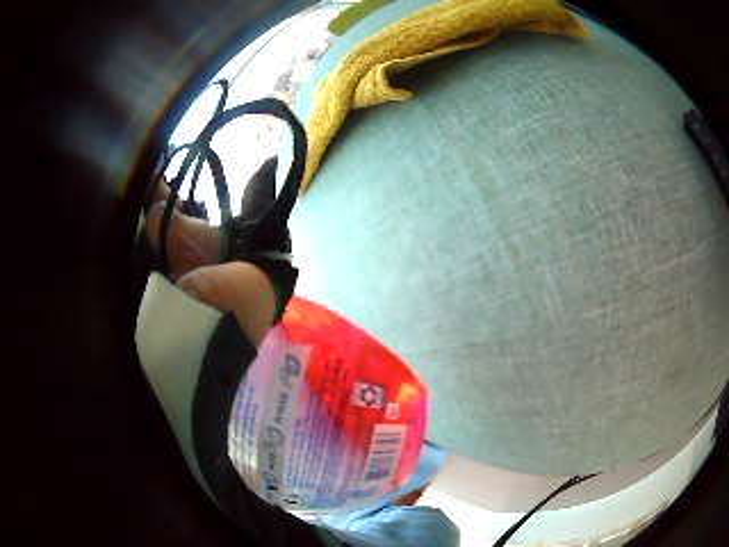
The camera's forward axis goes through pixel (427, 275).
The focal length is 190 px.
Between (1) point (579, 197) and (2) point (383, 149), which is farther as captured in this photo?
(2) point (383, 149)

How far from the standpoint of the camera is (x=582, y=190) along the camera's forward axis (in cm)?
5.2

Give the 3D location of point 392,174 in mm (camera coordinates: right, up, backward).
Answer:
(-24, 71, -118)

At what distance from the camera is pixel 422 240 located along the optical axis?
0.11 meters

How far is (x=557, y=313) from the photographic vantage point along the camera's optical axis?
71mm

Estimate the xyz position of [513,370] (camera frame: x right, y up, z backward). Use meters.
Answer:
(0.050, -0.055, -0.092)

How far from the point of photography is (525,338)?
0.09m

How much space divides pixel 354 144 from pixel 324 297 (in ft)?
0.59

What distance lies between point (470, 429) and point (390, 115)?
27.3 cm

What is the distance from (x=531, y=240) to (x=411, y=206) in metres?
0.07

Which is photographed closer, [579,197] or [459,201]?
[579,197]

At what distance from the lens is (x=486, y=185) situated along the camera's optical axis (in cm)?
8.0

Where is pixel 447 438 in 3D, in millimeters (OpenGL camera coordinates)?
(22, -180, -153)

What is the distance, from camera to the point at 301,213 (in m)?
0.24

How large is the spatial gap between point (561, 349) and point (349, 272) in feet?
0.57

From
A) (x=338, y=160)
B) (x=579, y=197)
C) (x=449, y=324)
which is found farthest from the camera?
(x=338, y=160)

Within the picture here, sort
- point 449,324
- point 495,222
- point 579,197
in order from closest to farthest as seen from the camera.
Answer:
point 579,197, point 495,222, point 449,324

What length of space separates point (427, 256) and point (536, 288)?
66 mm

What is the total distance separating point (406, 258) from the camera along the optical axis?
125mm

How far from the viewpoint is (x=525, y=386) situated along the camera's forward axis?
88mm

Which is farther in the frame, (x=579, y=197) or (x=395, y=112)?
(x=395, y=112)

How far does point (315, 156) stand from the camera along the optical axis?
147 millimetres

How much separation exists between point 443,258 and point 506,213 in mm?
45
